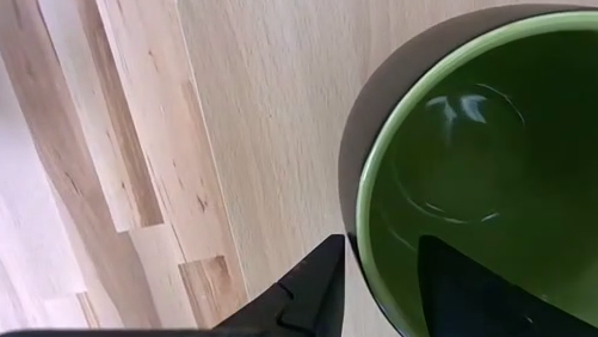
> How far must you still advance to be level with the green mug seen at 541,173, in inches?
Around 1.8 in
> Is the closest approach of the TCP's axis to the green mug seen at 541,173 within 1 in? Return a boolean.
False
